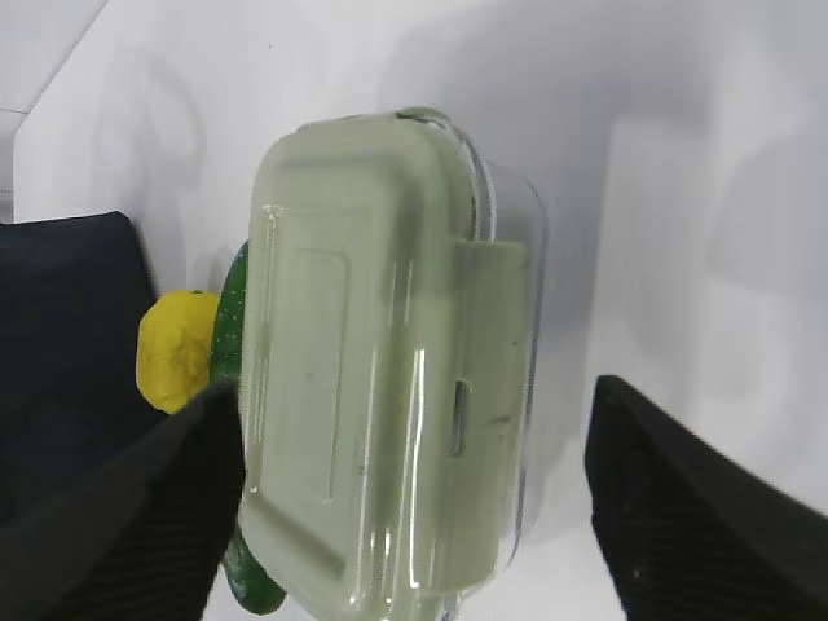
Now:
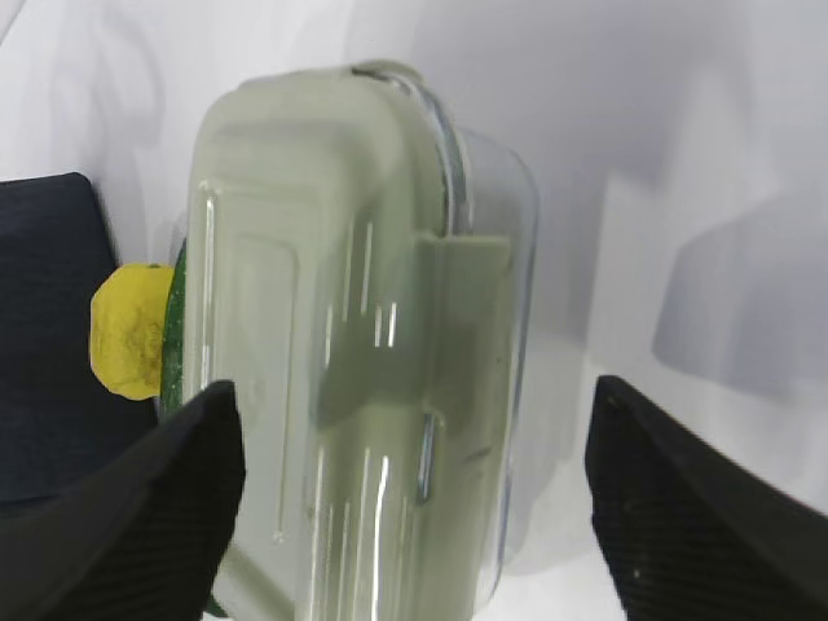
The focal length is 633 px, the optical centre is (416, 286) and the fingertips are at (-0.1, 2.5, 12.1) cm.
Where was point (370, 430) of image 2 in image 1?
[412, 393]
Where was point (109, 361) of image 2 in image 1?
[154, 379]
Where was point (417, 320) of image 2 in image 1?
[451, 308]
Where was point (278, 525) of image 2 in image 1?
[329, 493]
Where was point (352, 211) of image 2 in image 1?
[398, 224]
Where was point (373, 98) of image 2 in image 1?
[415, 136]
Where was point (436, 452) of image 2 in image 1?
[466, 413]
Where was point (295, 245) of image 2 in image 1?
[348, 255]
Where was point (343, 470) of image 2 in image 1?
[389, 430]
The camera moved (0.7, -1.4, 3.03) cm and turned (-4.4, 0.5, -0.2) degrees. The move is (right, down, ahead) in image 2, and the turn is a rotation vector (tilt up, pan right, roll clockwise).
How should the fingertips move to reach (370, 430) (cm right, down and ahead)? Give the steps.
Match in image 1: (412, 393)
Lens distortion: small
With the camera's turn undone = (412, 393) rotated by (4.4, -0.5, 0.2) degrees = (406, 344)
Shift in y = 344 - 430 = -86 px
Pixels from centre = 344 - 286 = 58 px
Depth = (focal length × move down - pixels from centre × move ahead) / shift = (633 × (-1.4) - 58 × 3.03) / (-86) = (-886.2 - 175.74) / (-86) = -1061.94 / (-86) = 12.3 cm
Right of the camera = (x - centre x) × depth / focal length = (370 - 416) × 12.3 / 633 = -0.9 cm
Down from the camera = (y - centre y) × depth / focal length = (430 - 286) × 12.3 / 633 = 2.8 cm
Offset = (right, down, depth) - fingertips = (-0.9, 2.8, 12.3) - (-0.1, 2.5, 12.1) = (-0.8, 0.3, 0.2) cm
If I closed now, would that point be between the fingertips? yes
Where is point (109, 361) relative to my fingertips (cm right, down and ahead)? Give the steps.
Match in image 1: (154, 379)
Lens distortion: small
With the camera's turn undone = (154, 379) rotated by (4.4, -0.5, 0.2) degrees = (149, 329)
Shift in x = 149 - 109 = 40 px
Pixels from centre = 149 - 416 = -267 px
Depth = (focal length × move right - pixels from centre × move ahead) / shift = (633 × 0.7 - (-267) × 3.03) / 40 = (443.1 - (-809.01)) / 40 = 1252.11 / 40 = 31.3 cm
Right of the camera = (x - centre x) × depth / focal length = (109 - 416) × 31.3 / 633 = -15.2 cm
Down from the camera = (y - centre y) × depth / focal length = (361 - 286) × 31.3 / 633 = 3.7 cm
Offset = (right, down, depth) - fingertips = (-15.2, 3.7, 31.3) - (-0.1, 2.5, 12.1) = (-15.1, 1.2, 19.2) cm
If I closed now, would that point be between the fingertips? no
